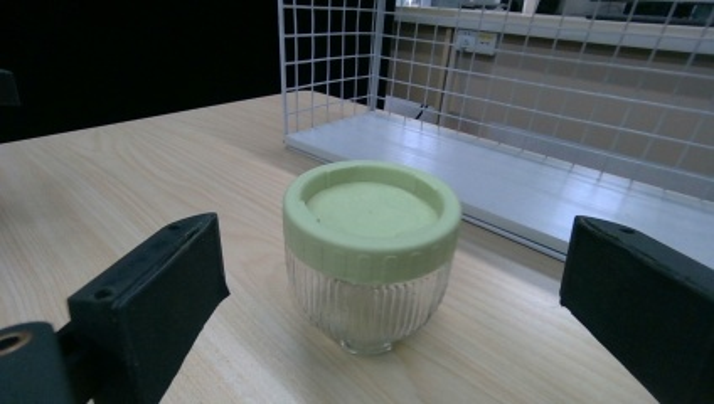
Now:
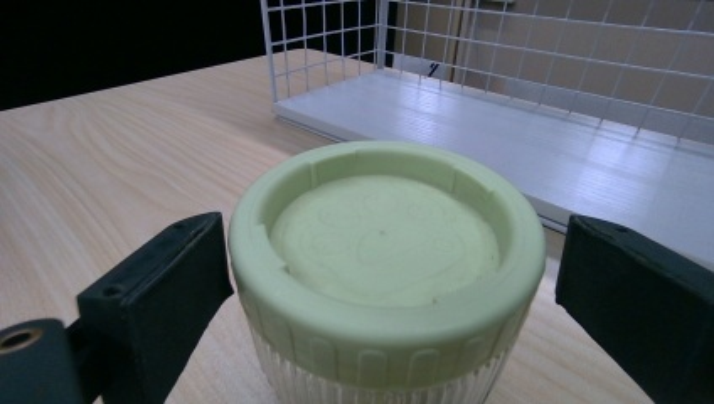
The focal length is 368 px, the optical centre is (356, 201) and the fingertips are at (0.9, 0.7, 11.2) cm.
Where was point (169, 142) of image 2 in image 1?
[199, 163]
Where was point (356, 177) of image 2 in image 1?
[355, 182]
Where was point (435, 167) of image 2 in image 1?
[404, 177]
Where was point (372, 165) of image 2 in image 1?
[366, 175]
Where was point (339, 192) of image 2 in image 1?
[344, 188]
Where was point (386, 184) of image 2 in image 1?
[374, 187]
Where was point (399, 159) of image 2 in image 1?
[383, 171]
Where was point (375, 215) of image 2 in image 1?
[366, 203]
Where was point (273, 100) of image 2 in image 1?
[284, 133]
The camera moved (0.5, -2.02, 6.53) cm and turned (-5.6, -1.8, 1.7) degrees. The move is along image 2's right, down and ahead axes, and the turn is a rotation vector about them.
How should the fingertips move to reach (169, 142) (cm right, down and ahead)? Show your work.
Same point in image 1: (199, 163)
Lens distortion: small
Without the rotation = (199, 163) rotated by (5.6, 1.8, -1.7) degrees = (209, 131)
Shift in x = 209 - 169 = 40 px
Pixels from centre = 209 - 356 = -147 px
Depth = (focal length * move right - pixels from centre * move ahead) / shift = (368 * 0.5 - (-147) * 6.53) / 40 = (184 - (-959.91)) / 40 = 1143.91 / 40 = 28.6 cm
Right of the camera: about -14.7 cm
Down from the camera: about -4.7 cm
Offset = (right, down, depth) - fingertips = (-14.7, -4.7, 28.6) - (0.9, 0.7, 11.2) = (-15.6, -5.4, 17.4) cm
Between the fingers? no
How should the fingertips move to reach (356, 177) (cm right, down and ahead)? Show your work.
Same point in image 1: (355, 182)
Lens distortion: small
Without the rotation = (355, 182) rotated by (5.6, 1.8, -1.7) degrees = (366, 145)
Shift in y = 145 - 177 = -32 px
Pixels from centre = 145 - 201 = -56 px
Depth = (focal length * move down - pixels from centre * move ahead) / shift = (368 * (-2.02) - (-56) * 6.53) / (-32) = (-743.36 - (-365.68)) / (-32) = -377.68 / (-32) = 11.8 cm
Right of the camera = (x - centre x) * depth / focal length = (356 - 356) * 11.8 / 368 = 0.0 cm
Down from the camera = (y - centre y) * depth / focal length = (177 - 201) * 11.8 / 368 = -0.8 cm
Offset = (right, down, depth) - fingertips = (0.0, -0.8, 11.8) - (0.9, 0.7, 11.2) = (-0.9, -1.5, 0.6) cm
Between the fingers? maybe
